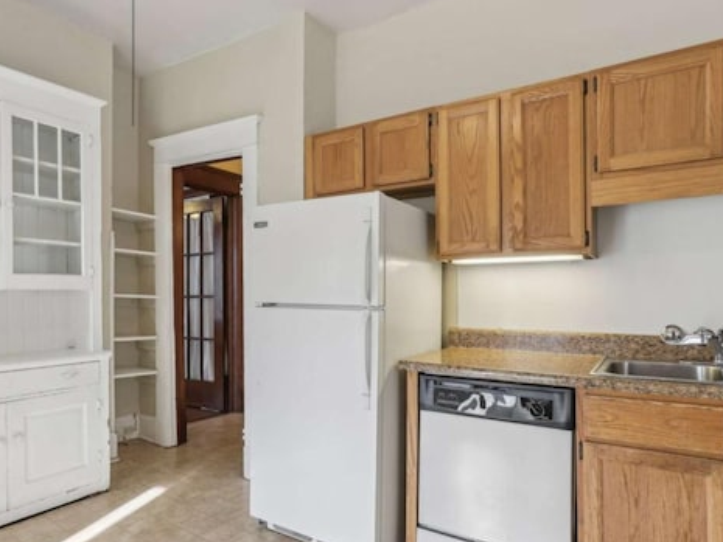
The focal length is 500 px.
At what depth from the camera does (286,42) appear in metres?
3.26

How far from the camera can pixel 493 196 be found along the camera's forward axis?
2496mm

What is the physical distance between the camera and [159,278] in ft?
12.6

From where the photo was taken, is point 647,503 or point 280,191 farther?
point 280,191

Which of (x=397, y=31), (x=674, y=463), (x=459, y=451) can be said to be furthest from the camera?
(x=397, y=31)

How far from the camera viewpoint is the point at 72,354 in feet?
9.31

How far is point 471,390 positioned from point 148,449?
2799 millimetres

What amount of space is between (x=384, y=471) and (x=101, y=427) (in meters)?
1.79

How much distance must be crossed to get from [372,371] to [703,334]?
1426mm

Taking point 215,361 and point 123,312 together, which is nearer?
point 123,312

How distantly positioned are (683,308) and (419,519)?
1.55m

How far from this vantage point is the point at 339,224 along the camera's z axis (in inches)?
91.3

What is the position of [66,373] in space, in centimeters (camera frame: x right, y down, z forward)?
(-169, 59, 273)

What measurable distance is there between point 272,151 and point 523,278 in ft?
5.82

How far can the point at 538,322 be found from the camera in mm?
2693

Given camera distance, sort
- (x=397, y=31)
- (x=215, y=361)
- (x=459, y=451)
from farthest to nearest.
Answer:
1. (x=215, y=361)
2. (x=397, y=31)
3. (x=459, y=451)

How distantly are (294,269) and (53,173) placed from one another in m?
1.69

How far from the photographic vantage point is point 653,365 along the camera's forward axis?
2.34 metres

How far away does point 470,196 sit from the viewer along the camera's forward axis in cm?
256

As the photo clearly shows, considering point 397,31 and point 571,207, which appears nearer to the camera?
point 571,207

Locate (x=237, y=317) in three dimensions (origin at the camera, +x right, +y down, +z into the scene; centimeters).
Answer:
(-127, 48, 497)

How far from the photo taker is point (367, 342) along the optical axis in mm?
2226

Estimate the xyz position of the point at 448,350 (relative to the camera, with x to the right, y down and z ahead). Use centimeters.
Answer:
(48, 44, 279)
